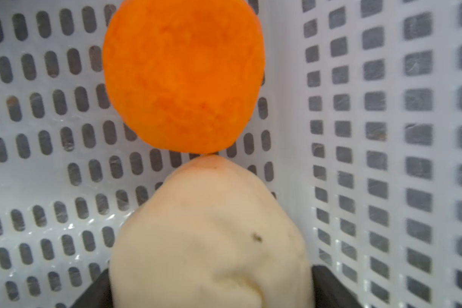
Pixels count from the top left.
From the current fingertip position, the basket at (393,111) is reached by moving 59mm right, 59mm up and 14mm forward.
